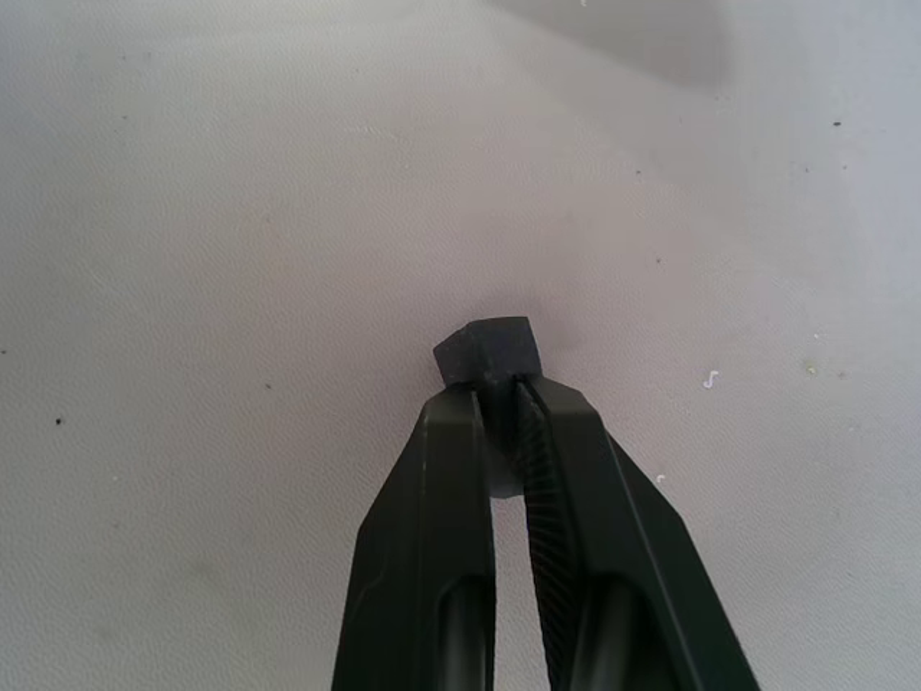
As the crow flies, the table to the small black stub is 2.3 inches.
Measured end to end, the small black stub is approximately 0.7 inches.
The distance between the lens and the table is 4.3 inches.
